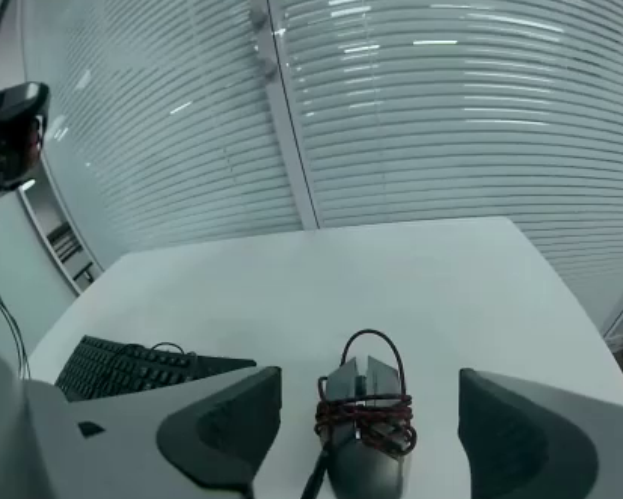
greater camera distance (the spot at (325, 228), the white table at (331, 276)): The spot at (325, 228)
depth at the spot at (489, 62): 259 millimeters
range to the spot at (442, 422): 151 millimeters
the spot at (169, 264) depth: 567 millimeters
